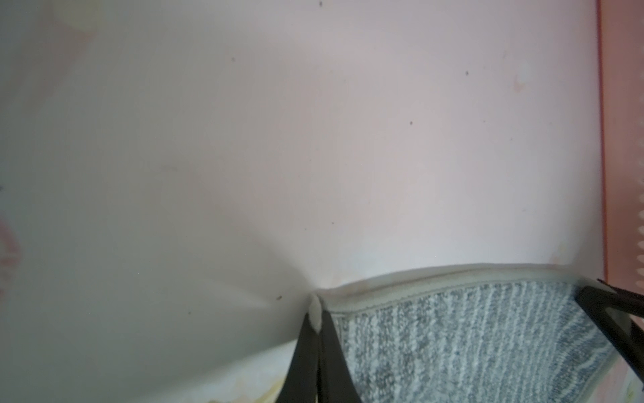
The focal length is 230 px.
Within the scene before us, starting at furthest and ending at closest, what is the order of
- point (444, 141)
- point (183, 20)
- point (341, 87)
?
point (444, 141) → point (341, 87) → point (183, 20)

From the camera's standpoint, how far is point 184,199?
0.228ft

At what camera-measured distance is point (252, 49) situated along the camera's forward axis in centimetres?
7.0

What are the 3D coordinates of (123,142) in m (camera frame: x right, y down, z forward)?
(-0.053, -0.014, 0.062)

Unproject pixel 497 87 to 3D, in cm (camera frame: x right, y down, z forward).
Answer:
(9.0, -5.1, 11.3)

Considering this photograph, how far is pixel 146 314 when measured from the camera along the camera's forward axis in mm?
70

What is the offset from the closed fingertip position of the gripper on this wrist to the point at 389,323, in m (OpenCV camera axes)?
(0.035, 0.007, 0.015)

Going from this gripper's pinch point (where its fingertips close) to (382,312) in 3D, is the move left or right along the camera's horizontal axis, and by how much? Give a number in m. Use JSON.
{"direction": "right", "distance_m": 0.030}

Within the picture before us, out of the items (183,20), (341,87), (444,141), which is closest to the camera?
(183,20)

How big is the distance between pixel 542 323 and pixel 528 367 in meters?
0.035

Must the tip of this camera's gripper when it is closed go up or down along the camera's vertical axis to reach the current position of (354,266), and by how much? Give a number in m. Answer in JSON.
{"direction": "up", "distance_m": 0.022}

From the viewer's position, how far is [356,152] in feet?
0.291

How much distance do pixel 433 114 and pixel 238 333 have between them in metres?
0.115

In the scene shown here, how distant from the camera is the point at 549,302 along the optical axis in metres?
0.173

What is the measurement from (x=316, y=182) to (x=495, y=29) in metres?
0.111

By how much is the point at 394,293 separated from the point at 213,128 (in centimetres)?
10.0

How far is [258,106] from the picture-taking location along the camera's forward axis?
73mm

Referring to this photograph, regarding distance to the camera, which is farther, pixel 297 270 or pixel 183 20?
pixel 297 270

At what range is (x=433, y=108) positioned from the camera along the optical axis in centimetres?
9.9

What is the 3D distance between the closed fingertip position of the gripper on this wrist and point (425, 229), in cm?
6.4

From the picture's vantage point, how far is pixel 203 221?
0.072m

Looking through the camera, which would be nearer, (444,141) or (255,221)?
(255,221)

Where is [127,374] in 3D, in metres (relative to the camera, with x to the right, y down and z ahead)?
(-0.060, 0.053, 0.071)

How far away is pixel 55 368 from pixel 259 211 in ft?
0.228

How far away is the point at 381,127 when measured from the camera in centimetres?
9.1

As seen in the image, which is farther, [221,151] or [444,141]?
[444,141]

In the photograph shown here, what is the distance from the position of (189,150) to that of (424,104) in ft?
0.304
